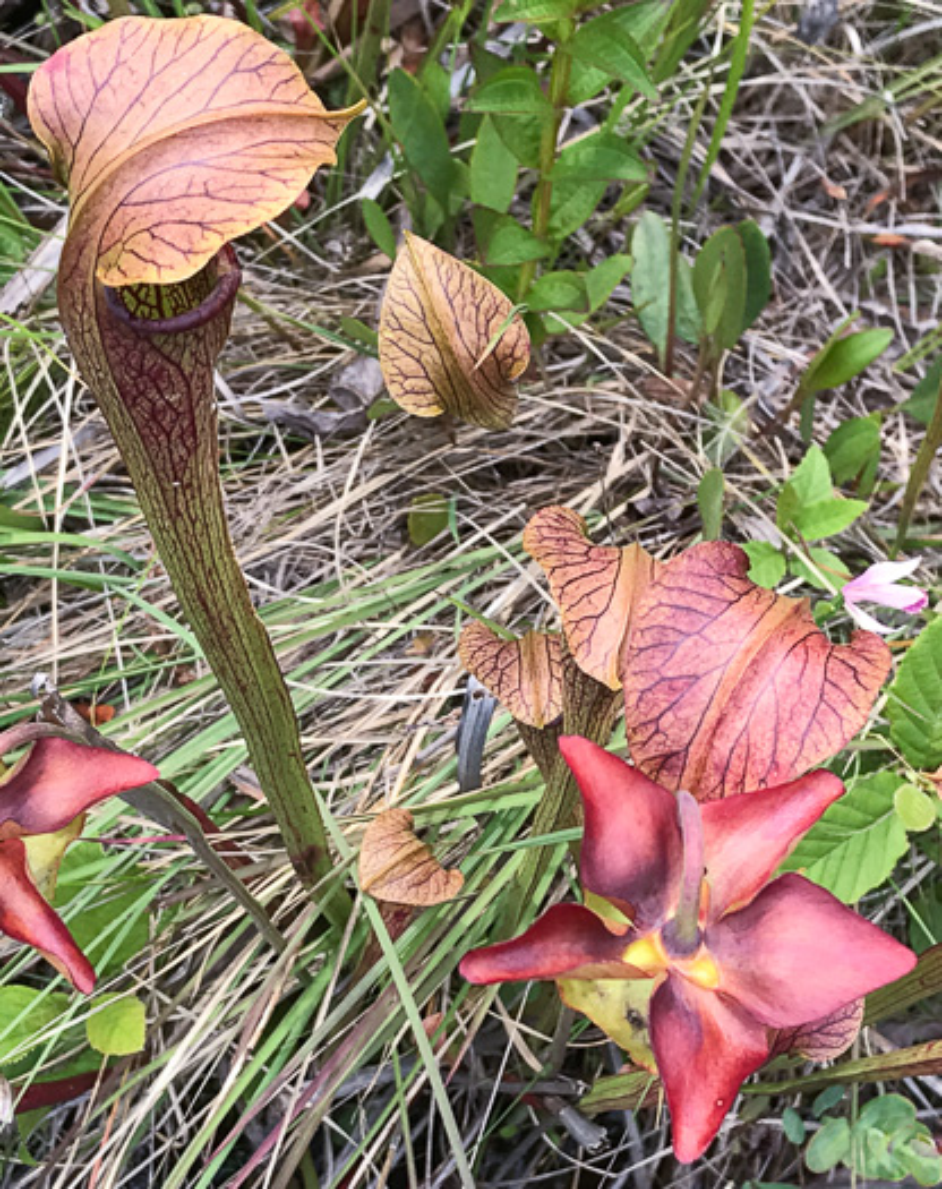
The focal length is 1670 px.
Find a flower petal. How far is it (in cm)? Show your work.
Position in the image: (802, 954)
Opposite edges: (707, 947), (913, 959)
Apparent size = √((913 − 707)² + (959 − 947)²) = 206 px
Real size ≈ 4.2 cm
Depth = focal length × real size ÷ apparent size = 1670 × 4.2 ÷ 206 = 34.0 cm
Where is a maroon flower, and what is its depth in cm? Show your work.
Position in the image: (700, 927)
Opposite edges: (560, 746), (809, 1022)
Apparent size = √((809 − 560)² + (1022 − 746)²) = 372 px
Real size ≈ 7.6 cm
Depth = focal length × real size ÷ apparent size = 1670 × 7.6 ÷ 372 = 34.1 cm
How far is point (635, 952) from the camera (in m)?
0.348
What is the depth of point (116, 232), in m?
0.338
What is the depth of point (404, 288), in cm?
44.7
